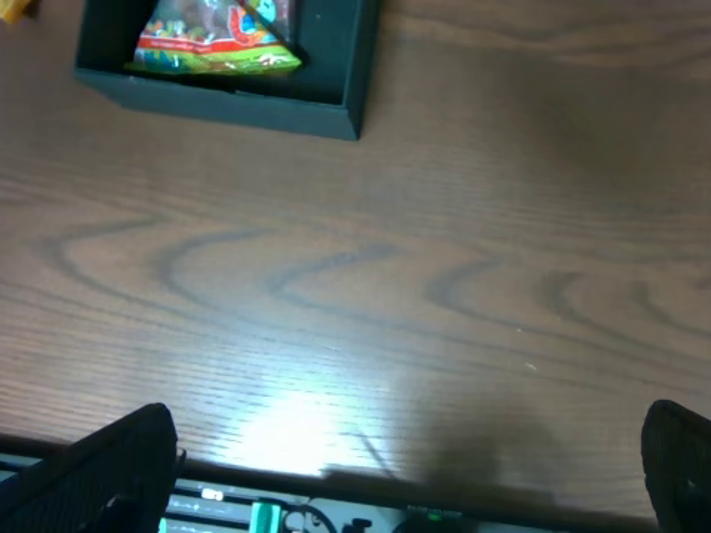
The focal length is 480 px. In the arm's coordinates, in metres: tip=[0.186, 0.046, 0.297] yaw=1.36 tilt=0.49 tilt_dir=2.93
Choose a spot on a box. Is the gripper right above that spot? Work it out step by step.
Box: pixel (335, 28)
Going straight down, the gripper lands at: (402, 328)
Error right in the picture ≈ -0.060 m
Error up in the picture ≈ 0.257 m
Picture right, in the arm's axes = (cos(yaw), sin(yaw)) = (cos(1.36), sin(1.36)) = (0.209, 0.978)
Picture up, in the arm's axes = (-sin(yaw), cos(yaw)) = (-0.978, 0.209)
Move = error right × picture right + error up × picture up = -0.060 × (0.209, 0.978) + 0.257 × (-0.978, 0.209) = (-0.264, -0.005) m
Goal = tip + move = (0.186, 0.046) + (-0.264, -0.005) = (-0.078, 0.041) m
Distance to move = √((-0.264)² + (-0.005)²) = 0.264 m
Lined up (within 0.02 m)? 0.264 ≥ 0.02, so no
